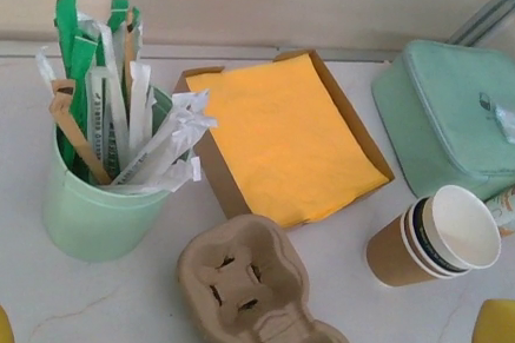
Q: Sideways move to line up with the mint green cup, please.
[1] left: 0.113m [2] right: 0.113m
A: 1
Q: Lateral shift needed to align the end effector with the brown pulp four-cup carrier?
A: right: 0.004m
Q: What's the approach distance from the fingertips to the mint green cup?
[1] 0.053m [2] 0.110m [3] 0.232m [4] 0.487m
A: 3
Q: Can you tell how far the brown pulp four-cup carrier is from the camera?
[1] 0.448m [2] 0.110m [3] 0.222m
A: 1
